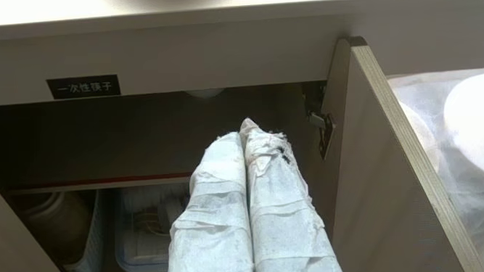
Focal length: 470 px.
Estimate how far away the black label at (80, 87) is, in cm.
45.0
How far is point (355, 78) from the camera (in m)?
0.394
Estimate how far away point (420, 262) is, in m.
0.336
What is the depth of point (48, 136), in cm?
84.1
